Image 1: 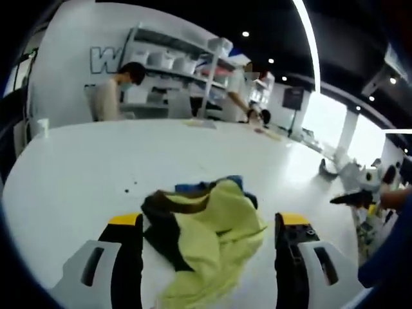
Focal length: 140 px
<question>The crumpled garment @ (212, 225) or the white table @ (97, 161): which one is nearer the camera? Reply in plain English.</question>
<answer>Looking at the crumpled garment @ (212, 225) and the white table @ (97, 161), the camera sits closer to the crumpled garment.</answer>
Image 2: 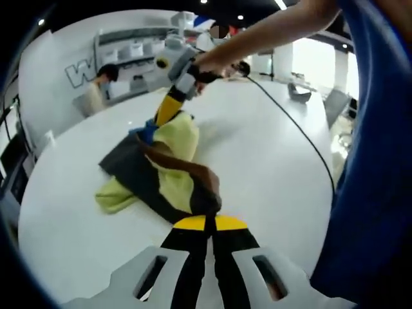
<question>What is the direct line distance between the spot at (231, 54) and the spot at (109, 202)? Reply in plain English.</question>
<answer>A straight line from the spot at (231, 54) to the spot at (109, 202) would be 13.7 inches long.</answer>
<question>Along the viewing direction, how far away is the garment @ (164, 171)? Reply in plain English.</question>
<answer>The distance from the camera to the garment @ (164, 171) is 6.0 inches.</answer>
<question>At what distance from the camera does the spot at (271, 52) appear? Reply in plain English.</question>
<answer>Measured from the camera, the spot at (271, 52) is 54.4 inches away.</answer>
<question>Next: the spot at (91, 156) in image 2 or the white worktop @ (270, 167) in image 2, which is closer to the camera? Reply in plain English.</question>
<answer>Between the spot at (91, 156) in image 2 and the white worktop @ (270, 167) in image 2, the lens is nearest to the white worktop @ (270, 167) in image 2.</answer>
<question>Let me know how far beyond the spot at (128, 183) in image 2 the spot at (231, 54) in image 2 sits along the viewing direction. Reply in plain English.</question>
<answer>The extra depth of the spot at (231, 54) in image 2 over the spot at (128, 183) in image 2 is 2.3 inches.</answer>
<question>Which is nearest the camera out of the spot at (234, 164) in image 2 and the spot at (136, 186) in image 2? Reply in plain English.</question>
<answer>Between the spot at (234, 164) in image 2 and the spot at (136, 186) in image 2, the one more in the foreground is the spot at (136, 186) in image 2.</answer>
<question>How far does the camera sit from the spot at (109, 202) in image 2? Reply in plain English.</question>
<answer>The distance from the camera to the spot at (109, 202) in image 2 is 5.9 inches.</answer>
